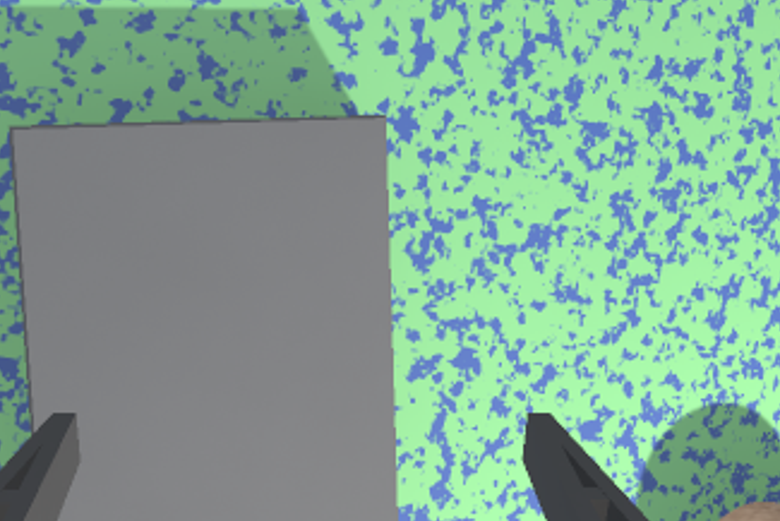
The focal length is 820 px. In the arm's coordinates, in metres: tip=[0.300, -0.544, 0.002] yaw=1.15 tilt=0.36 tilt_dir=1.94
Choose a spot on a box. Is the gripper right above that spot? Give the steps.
Box: at (210, 356)
Where the gripper would land: (213, 320)
Error right in the image ≈ 0.000 m
Error up in the image ≈ -0.009 m
Image right, in the arm's axes = (cos(yaw), sin(yaw)) = (cos(1.15), sin(1.15)) = (0.408, 0.913)
Image up, in the arm's axes = (-sin(yaw), cos(yaw)) = (-0.913, 0.408)
Move = error right × image right + error up × image up = 0.000 × (0.408, 0.913) + (-0.009) × (-0.913, 0.408) = (0.008, -0.004) m
New position = tip + move = (0.300, -0.544) + (0.008, -0.004) = (0.308, -0.548) m
Length of the move = √(0.008² + (-0.004)²) = 0.009 m
Lined up (within 0.02 m)? 0.009 < 0.02, so yes
